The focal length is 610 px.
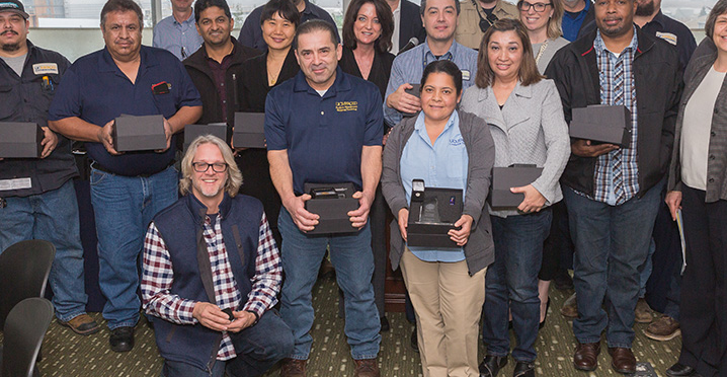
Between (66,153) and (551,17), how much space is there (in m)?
2.67

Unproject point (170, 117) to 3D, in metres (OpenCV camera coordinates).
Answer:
(-1.00, -0.37, 3.21)

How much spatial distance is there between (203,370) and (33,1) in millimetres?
5125

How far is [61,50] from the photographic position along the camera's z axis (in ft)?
20.3

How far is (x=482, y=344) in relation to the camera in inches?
125

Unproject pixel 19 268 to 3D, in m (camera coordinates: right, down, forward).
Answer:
(-1.38, 0.32, 2.54)

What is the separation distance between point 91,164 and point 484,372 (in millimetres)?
2231

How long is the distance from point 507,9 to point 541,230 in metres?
1.73

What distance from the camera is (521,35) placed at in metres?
2.46

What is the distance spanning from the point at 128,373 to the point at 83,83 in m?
1.43

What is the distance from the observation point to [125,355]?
10.5ft

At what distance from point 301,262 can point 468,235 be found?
0.77 m

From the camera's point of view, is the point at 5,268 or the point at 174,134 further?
the point at 174,134

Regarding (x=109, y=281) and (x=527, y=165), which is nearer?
(x=527, y=165)

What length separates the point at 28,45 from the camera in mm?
3385

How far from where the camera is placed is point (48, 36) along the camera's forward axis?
6.14 meters

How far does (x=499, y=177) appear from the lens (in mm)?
2416

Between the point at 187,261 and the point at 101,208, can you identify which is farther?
the point at 101,208

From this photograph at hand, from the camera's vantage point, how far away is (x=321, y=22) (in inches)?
100

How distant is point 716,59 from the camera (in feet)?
8.31

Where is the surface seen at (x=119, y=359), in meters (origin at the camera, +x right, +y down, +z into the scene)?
(-1.22, 0.86, 3.15)
